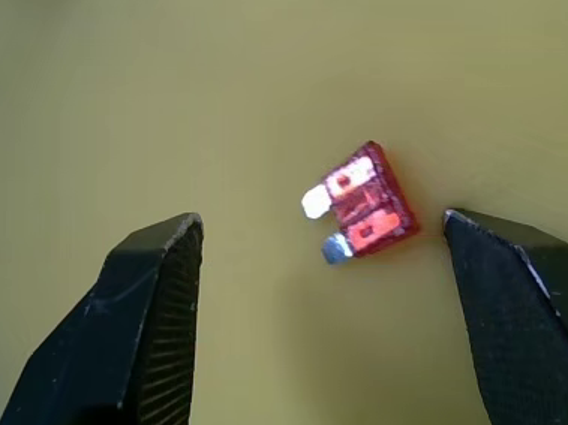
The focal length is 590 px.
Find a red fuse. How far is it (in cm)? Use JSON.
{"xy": [360, 190], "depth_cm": 10.5}
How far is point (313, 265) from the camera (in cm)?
11.3
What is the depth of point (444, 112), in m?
0.103
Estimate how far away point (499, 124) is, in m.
0.096
